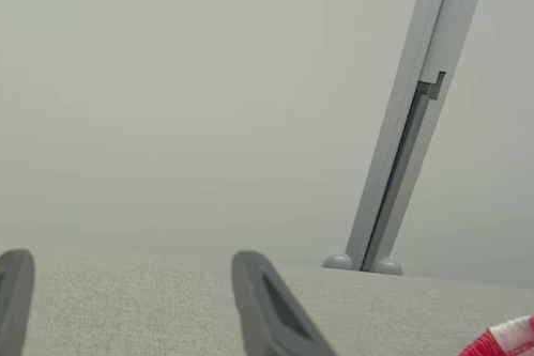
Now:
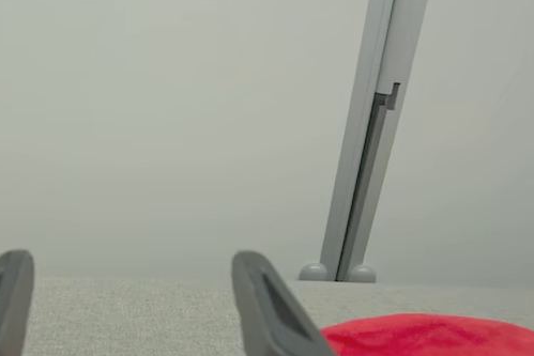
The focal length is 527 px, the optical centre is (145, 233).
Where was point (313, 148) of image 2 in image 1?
[348, 134]
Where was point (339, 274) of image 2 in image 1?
[365, 265]
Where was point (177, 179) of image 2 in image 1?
[206, 158]
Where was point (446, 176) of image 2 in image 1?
[484, 173]
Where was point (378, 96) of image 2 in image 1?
[421, 85]
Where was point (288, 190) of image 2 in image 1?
[319, 177]
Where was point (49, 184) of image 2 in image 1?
[76, 155]
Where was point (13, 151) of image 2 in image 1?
[42, 119]
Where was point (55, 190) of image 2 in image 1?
[81, 162]
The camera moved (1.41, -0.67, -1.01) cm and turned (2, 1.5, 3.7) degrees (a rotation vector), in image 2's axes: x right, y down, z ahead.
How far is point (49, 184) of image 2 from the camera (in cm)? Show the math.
In image 1: (76, 155)
Lens distortion: small
With the camera's turn undone = (76, 155) rotated by (-2, -1.5, -3.7) degrees = (58, 178)
Disparity in x = 58 - 49 = 9 px, too small to triangulate
Estimated depth ≈ 72.7 cm
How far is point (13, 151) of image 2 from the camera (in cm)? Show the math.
In image 1: (42, 119)
Lens distortion: small
With the camera's turn undone = (42, 119) rotated by (-2, -1.5, -3.7) degrees = (22, 145)
Disparity in x = 22 - 13 = 9 px, too small to triangulate
Estimated depth ≈ 70.8 cm
